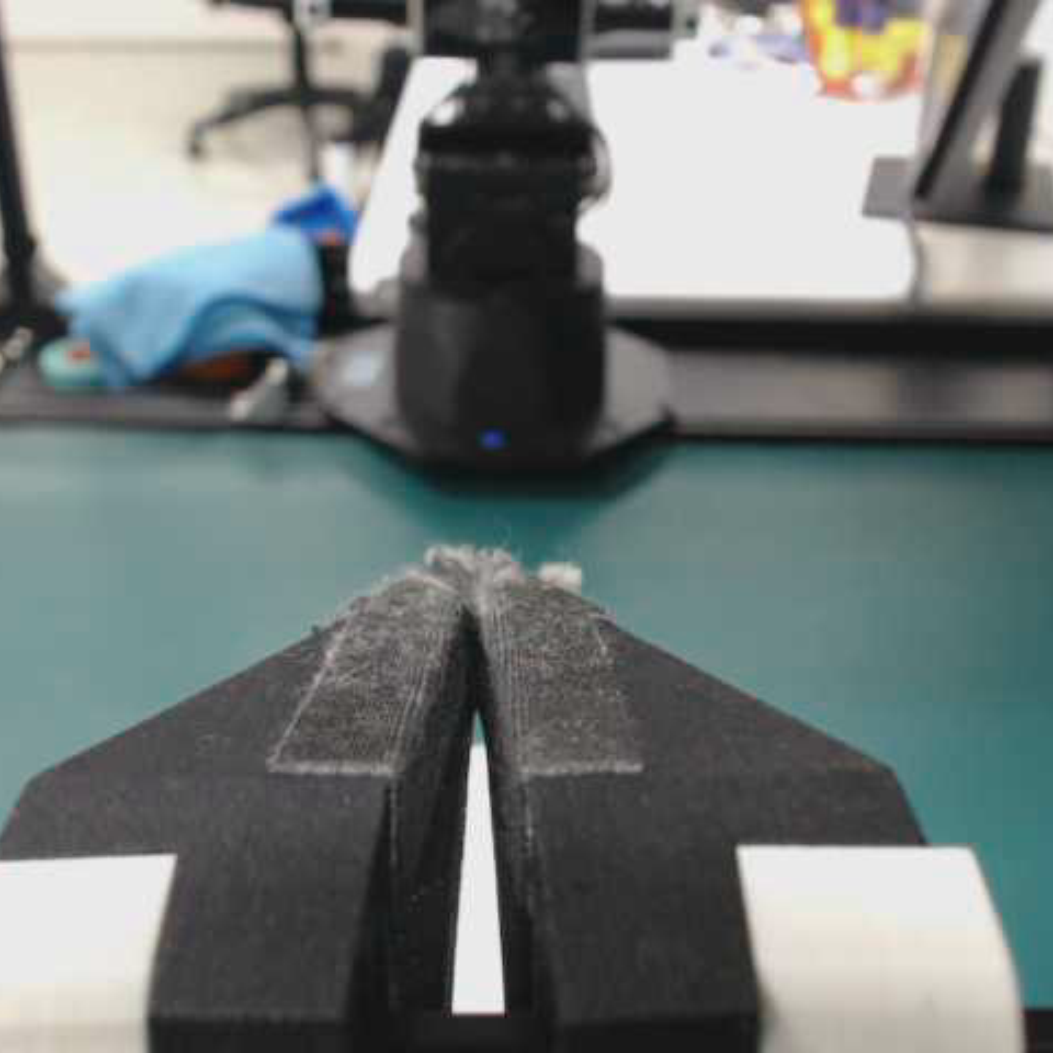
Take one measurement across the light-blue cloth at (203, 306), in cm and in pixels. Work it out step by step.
True size ≈ 15.6 cm
Opposite edges: (71, 321), (322, 293)
Apparent size = √((322 - 71)² + (321 - 293)²) = 253 px
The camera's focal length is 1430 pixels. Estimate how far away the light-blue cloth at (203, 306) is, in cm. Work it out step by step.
Distance = focal length · true size / apparent size = 1430 · 15.6 / 253 = 88.2 cm
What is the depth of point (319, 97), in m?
3.909
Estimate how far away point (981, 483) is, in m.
0.811
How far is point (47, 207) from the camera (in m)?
3.399
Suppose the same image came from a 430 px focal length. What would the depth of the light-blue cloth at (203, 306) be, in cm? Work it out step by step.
Distance = focal length · true size / apparent size = 430 · 15.6 / 253 = 26.5 cm
